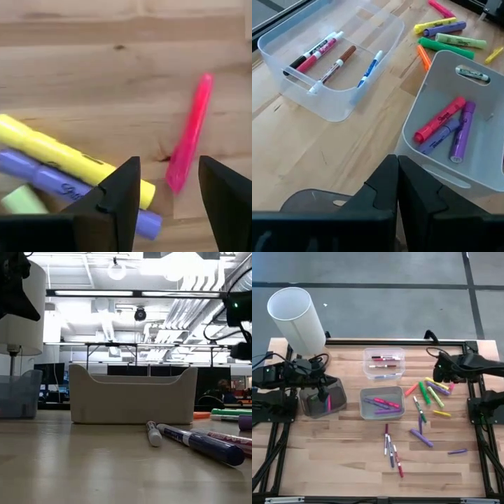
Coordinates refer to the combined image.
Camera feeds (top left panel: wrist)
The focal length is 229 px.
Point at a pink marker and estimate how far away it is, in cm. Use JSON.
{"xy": [188, 137], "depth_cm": 17.3}
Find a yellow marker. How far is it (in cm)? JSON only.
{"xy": [62, 157], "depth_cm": 15.3}
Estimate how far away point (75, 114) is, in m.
0.169
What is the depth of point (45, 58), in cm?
16.5
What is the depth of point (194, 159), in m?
0.179
